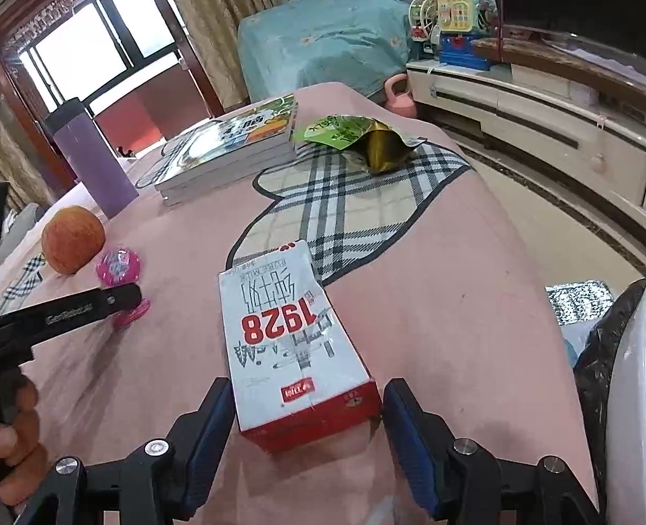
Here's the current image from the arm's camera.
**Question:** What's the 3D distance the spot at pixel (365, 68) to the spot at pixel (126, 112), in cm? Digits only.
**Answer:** 300.4

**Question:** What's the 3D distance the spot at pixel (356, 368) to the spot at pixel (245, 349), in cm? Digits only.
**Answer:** 4.4

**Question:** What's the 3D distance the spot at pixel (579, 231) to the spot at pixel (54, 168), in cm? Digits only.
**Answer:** 312.3

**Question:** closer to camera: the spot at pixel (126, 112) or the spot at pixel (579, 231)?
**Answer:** spot at pixel (579, 231)

